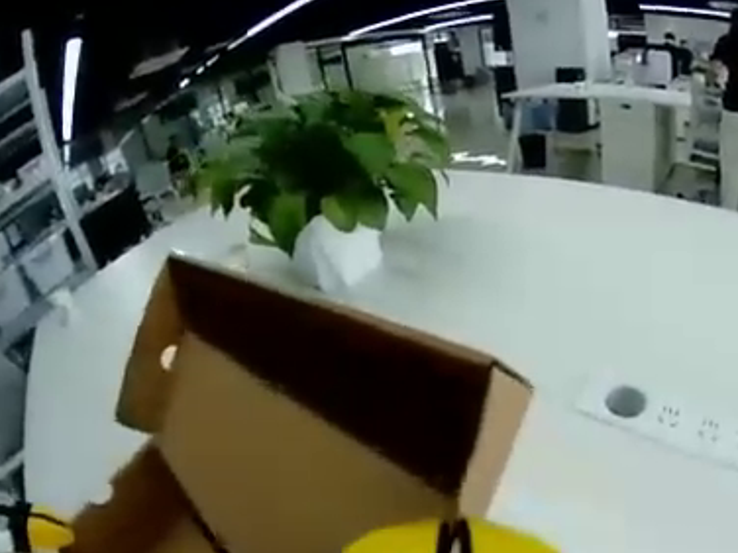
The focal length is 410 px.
Any idea how far the white power strip near (715, 436) is from the surface at (701, 369) in cm? Roughly is fine. -> Around 9 centimeters, point to point.
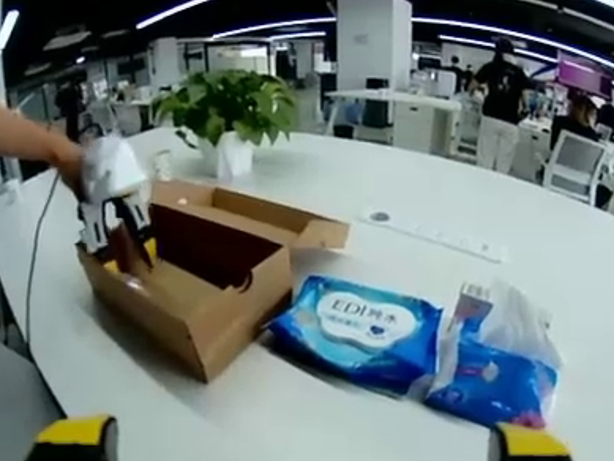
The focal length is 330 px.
Any idea how far the surface at (127, 297) is from the surface at (275, 414) in cm? Roughly is fine. -> Around 21 centimeters, point to point.
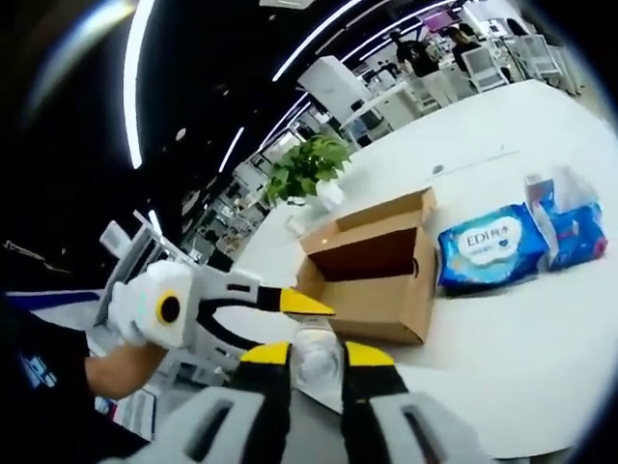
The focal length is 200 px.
Any idea how far the potted plant near (307, 166) is from the open cardboard shoe box near (372, 275) in cm? Roughly is fine. -> Around 48 centimeters, point to point.
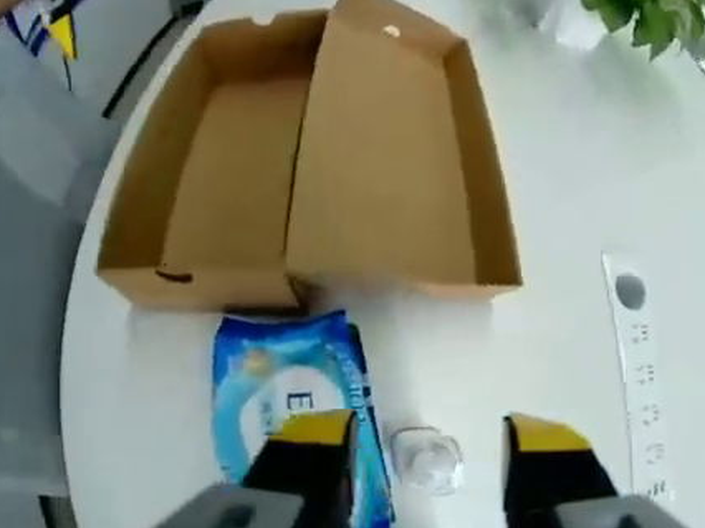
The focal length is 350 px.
Any idea how far the surface at (561, 80) is from the surface at (341, 33) in cm? Roughly is fine. -> Around 33 centimeters, point to point.
